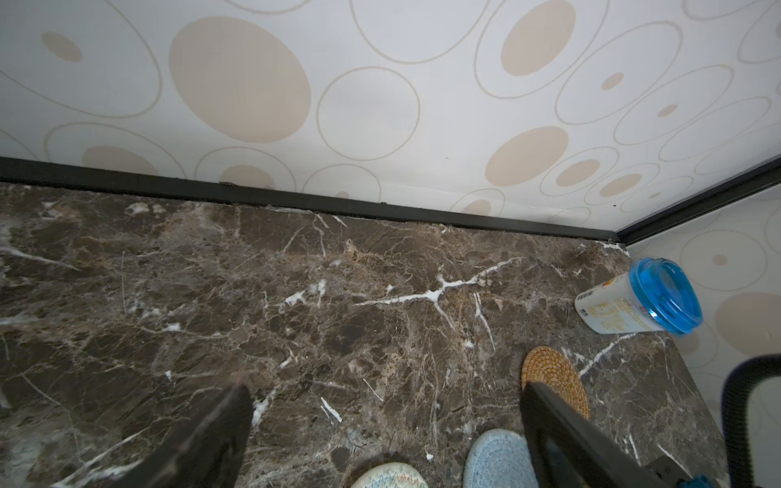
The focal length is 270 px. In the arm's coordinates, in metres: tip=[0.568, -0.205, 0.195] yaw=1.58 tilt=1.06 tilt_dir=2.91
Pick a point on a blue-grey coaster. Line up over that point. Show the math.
Blue-grey coaster: pixel (497, 466)
Going straight down, the gripper lands at: (307, 410)
Gap right in the image ≈ 0.193 m
Gap up in the image ≈ -0.046 m
Image right, in the arm's axes = (cos(yaw), sin(yaw)) = (cos(1.58), sin(1.58)) = (-0.009, 1.000)
Image up, in the arm's axes = (-sin(yaw), cos(yaw)) = (-1.000, -0.009)
Move = gap right × image right + gap up × image up = 0.193 × (-0.009, 1.000) + (-0.046) × (-1.000, -0.009) = (0.044, 0.193) m
Target = tip + move = (0.568, -0.205) + (0.044, 0.193) = (0.612, -0.012) m
Distance to move = √(0.044² + 0.193²) = 0.198 m
Lined up to begin with (within 0.02 m)? 0.198 ≥ 0.02, so no
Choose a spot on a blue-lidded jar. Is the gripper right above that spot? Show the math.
Blue-lidded jar: pixel (646, 300)
Going straight down, the gripper lands at: (307, 410)
Gap right in the image ≈ 0.380 m
Gap up in the image ≈ 0.109 m
Image right, in the arm's axes = (cos(yaw), sin(yaw)) = (cos(1.58), sin(1.58)) = (-0.009, 1.000)
Image up, in the arm's axes = (-sin(yaw), cos(yaw)) = (-1.000, -0.009)
Move = gap right × image right + gap up × image up = 0.380 × (-0.009, 1.000) + 0.109 × (-1.000, -0.009) = (-0.112, 0.379) m
Target = tip + move = (0.568, -0.205) + (-0.112, 0.379) = (0.456, 0.174) m
Distance to move = √((-0.112)² + 0.379²) = 0.395 m
Lined up (within 0.02 m)? 0.395 ≥ 0.02, so no
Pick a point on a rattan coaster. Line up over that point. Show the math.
Rattan coaster: pixel (549, 368)
Going straight down, the gripper lands at: (307, 410)
Gap right in the image ≈ 0.298 m
Gap up in the image ≈ 0.044 m
Image right, in the arm's axes = (cos(yaw), sin(yaw)) = (cos(1.58), sin(1.58)) = (-0.009, 1.000)
Image up, in the arm's axes = (-sin(yaw), cos(yaw)) = (-1.000, -0.009)
Move = gap right × image right + gap up × image up = 0.298 × (-0.009, 1.000) + 0.044 × (-1.000, -0.009) = (-0.047, 0.298) m
Target = tip + move = (0.568, -0.205) + (-0.047, 0.298) = (0.521, 0.093) m
Distance to move = √((-0.047)² + 0.298²) = 0.302 m
Lined up to begin with (within 0.02 m)? 0.302 ≥ 0.02, so no
